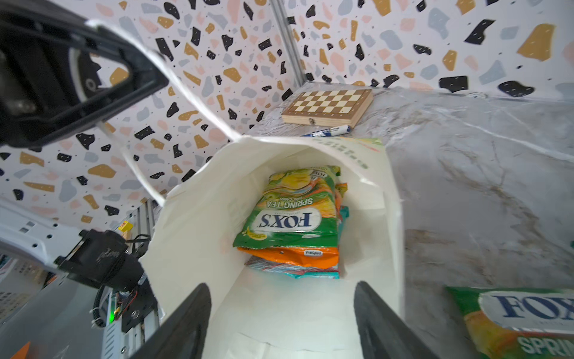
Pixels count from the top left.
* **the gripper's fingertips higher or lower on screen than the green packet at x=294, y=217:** Lower.
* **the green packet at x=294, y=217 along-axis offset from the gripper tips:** 0.17 m.
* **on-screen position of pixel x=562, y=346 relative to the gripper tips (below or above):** Below.
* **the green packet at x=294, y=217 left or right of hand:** Right.
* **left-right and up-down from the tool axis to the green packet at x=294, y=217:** Right 0.01 m / down 0.08 m.
